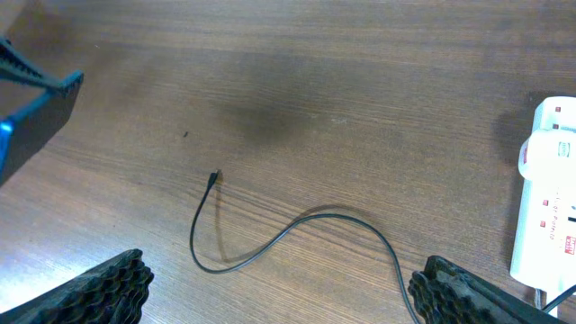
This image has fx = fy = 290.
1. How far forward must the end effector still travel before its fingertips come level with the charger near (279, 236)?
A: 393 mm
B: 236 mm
B
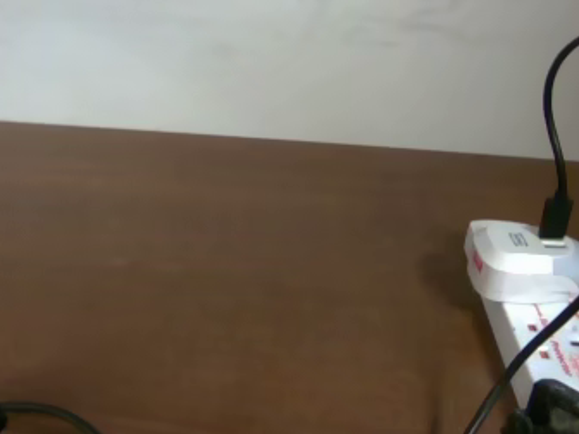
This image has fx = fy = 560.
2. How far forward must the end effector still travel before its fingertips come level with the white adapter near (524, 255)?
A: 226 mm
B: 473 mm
A
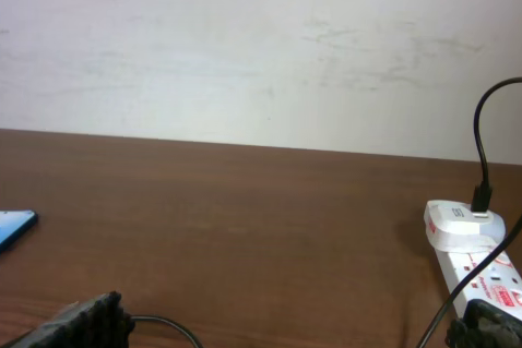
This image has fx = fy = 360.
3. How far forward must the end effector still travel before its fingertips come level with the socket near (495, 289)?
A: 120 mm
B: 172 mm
B
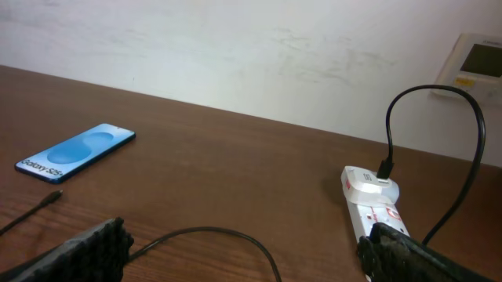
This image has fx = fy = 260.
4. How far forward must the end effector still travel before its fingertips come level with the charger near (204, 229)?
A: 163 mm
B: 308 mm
A
